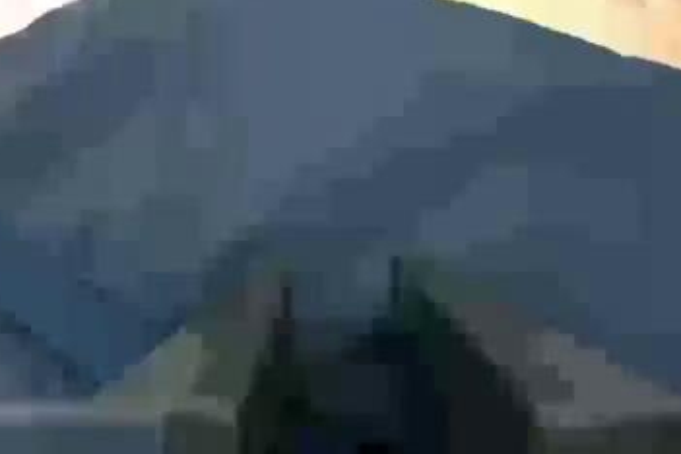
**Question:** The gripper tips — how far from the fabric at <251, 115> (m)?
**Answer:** 0.053

